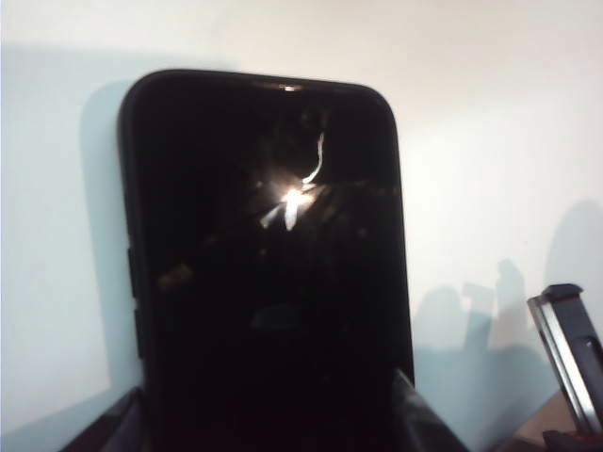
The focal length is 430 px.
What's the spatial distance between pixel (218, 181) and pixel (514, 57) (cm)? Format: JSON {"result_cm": 14.9}
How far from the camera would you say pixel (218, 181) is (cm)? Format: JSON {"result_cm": 10.1}
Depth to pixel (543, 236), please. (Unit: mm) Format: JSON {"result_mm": 197}
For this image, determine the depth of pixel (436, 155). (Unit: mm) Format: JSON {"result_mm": 159}
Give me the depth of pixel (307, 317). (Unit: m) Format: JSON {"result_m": 0.111}
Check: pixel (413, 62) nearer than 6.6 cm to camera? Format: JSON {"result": false}
